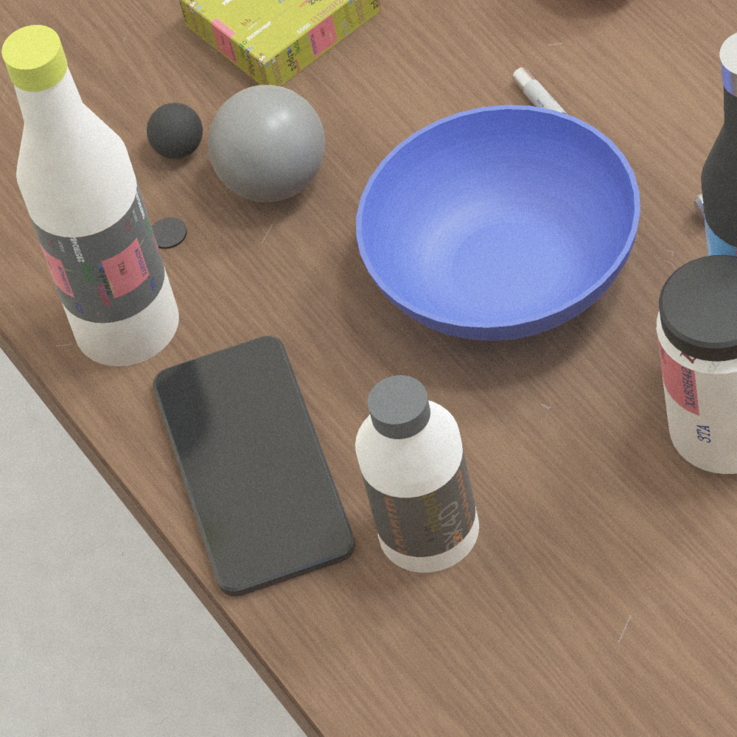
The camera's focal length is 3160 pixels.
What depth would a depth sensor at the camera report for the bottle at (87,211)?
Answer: About 1.65m.
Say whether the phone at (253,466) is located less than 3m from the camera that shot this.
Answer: Yes.
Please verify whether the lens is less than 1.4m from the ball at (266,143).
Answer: No.
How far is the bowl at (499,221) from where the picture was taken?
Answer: About 1.77m.
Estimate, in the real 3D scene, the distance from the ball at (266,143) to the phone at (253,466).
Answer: About 0.19m.
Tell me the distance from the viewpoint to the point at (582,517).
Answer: About 1.65m.
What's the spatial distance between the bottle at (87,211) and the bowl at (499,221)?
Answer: About 0.25m.
